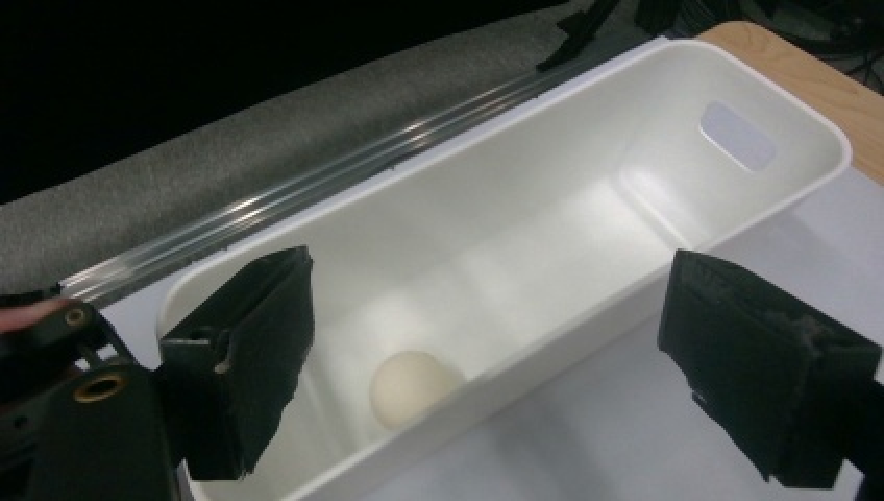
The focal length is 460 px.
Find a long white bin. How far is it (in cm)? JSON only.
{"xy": [493, 253], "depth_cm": 27.9}
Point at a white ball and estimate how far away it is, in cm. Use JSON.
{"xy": [413, 380], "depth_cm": 23.1}
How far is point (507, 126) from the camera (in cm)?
20.5
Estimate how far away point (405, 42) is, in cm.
124.3
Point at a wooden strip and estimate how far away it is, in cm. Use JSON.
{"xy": [839, 99], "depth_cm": 34.6}
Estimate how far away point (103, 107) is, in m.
1.036
